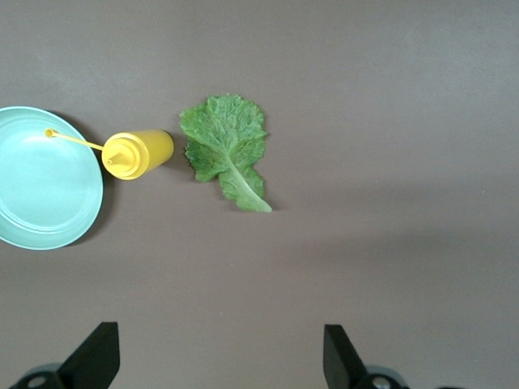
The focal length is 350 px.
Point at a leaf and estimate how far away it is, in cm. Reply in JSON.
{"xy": [224, 132], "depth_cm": 47.0}
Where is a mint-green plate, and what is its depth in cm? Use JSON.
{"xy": [32, 186], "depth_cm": 49.6}
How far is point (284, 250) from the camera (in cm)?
52.3
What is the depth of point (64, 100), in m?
0.475
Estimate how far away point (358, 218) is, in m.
0.510
